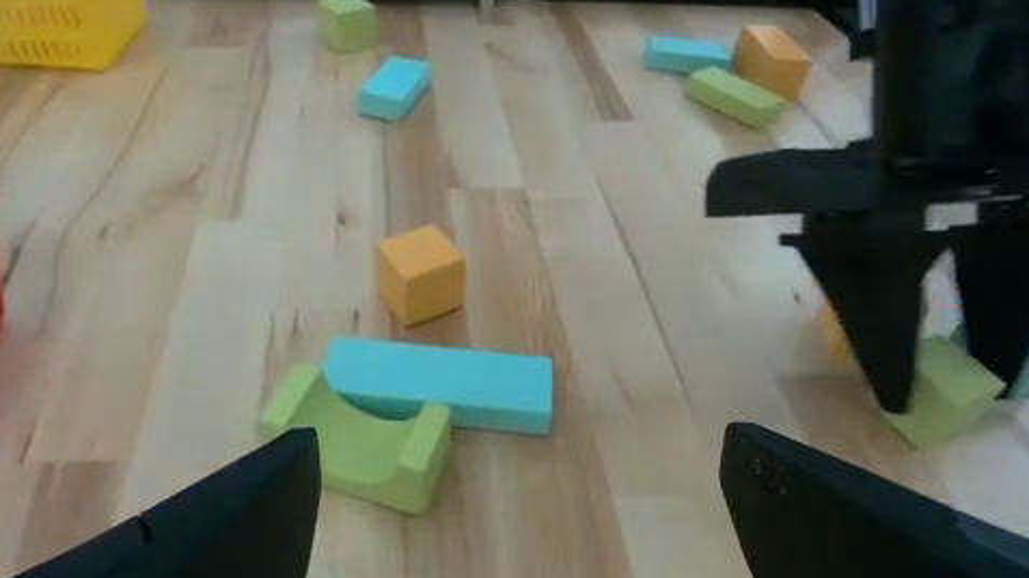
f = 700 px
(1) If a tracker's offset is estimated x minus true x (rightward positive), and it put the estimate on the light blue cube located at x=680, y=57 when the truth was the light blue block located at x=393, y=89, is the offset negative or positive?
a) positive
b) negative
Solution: a) positive
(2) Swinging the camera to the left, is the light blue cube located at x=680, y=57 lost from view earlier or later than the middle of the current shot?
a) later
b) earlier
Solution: b) earlier
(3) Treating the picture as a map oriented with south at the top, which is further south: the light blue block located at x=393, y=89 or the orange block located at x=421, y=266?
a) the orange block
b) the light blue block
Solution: b) the light blue block
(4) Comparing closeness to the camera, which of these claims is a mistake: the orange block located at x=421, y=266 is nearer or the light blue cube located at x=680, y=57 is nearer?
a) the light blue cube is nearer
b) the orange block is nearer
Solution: a) the light blue cube is nearer
